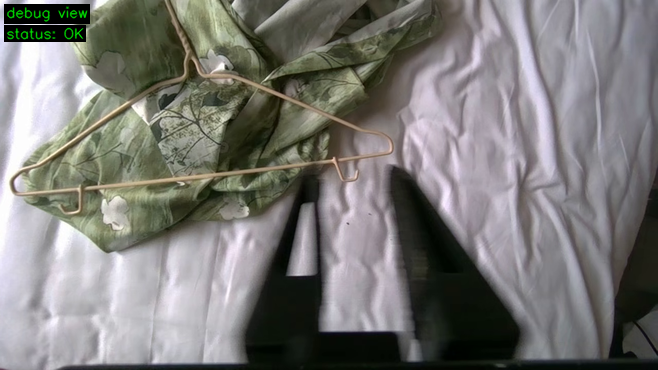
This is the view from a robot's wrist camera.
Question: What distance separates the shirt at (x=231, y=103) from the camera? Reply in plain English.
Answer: It's 32.5 cm away.

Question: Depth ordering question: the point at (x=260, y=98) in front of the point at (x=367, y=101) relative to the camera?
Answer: Yes.

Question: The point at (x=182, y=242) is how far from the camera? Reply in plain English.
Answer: About 39.1 cm.

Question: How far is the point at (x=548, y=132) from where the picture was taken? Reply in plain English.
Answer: I'd say 42.2 cm.

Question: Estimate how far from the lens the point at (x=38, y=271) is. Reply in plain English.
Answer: I'd estimate 37.5 cm.

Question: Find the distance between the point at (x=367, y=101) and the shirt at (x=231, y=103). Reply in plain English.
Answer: About 16.2 cm.

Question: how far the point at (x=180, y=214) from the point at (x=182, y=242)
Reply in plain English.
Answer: Best guess: 4.5 cm.

